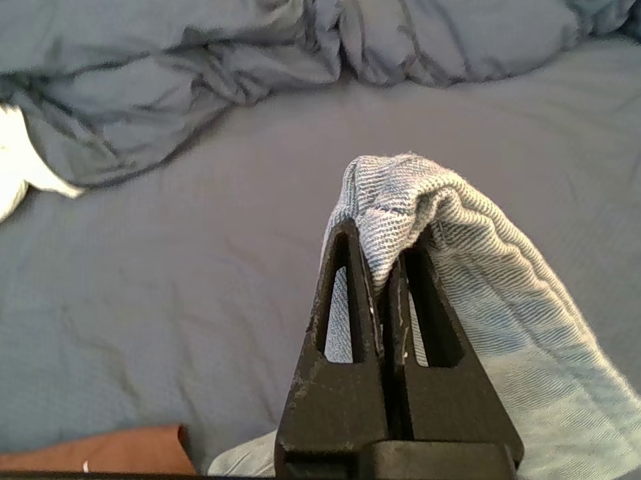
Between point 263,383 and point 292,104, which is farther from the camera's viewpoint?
point 292,104

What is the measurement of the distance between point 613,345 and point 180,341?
436 millimetres

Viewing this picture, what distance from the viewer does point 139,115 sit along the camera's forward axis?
589 mm

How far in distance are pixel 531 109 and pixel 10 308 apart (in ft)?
2.36

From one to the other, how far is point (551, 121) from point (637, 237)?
0.20 meters

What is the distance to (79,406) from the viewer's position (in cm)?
43.4

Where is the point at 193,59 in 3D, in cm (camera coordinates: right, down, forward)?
(-17.7, -25.3, 60.2)

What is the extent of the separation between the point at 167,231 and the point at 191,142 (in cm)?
15.3

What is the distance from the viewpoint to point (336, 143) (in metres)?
0.60

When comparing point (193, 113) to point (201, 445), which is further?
point (193, 113)

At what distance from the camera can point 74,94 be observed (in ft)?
1.91

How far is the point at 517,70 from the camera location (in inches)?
24.83

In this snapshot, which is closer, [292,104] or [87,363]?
[87,363]

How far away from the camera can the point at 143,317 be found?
1.593 feet

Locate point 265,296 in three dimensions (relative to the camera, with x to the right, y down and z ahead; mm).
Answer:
(-62, 63, 481)

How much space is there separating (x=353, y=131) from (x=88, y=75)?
36.5cm

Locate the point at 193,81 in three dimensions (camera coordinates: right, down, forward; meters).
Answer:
(-0.178, -0.223, 0.605)

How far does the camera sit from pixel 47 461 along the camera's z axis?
0.39 m

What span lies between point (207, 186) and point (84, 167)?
6.57 inches

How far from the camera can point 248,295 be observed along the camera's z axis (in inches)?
19.06

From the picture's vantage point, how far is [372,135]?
599mm
